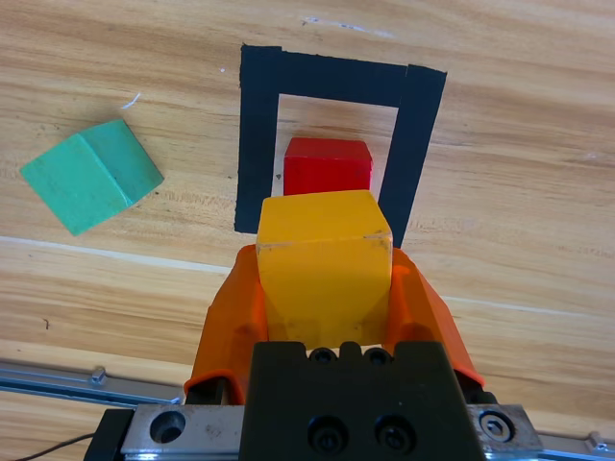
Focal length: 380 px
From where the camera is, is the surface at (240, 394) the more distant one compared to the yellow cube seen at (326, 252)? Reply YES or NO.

NO.

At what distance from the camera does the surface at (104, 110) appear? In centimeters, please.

20.4 centimeters.

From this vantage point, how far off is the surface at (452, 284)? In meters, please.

0.239 meters.

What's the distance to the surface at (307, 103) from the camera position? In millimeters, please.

195 millimeters.

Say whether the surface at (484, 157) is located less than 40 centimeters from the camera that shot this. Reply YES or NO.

YES.

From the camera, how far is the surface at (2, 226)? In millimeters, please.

240 millimeters.

